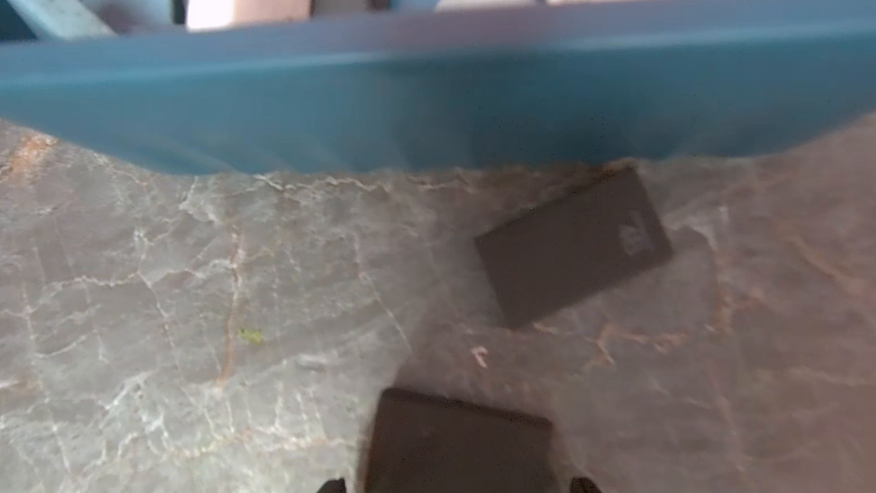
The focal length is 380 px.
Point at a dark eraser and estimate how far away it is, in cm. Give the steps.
Position in the image: (457, 458)
Edges: (371, 441), (548, 477)
Span in the image = √((548 − 371)² + (477 − 441)²) = 181 px
Real span ≈ 4.6 cm
Depth = focal length × real span ÷ span in the image = 380 × 4.6 ÷ 181 = 9.7 cm
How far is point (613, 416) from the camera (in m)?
0.100
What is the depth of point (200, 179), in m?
0.121
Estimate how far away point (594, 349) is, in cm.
10.2
